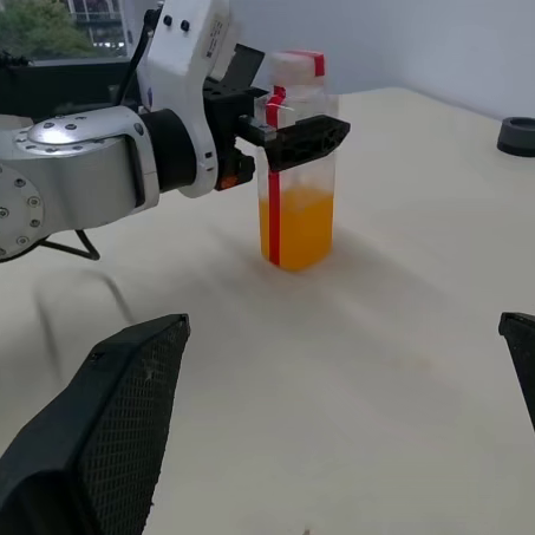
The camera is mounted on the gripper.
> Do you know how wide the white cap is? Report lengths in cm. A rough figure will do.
About 2 cm.
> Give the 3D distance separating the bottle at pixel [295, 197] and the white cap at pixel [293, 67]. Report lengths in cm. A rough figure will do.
About 9 cm.
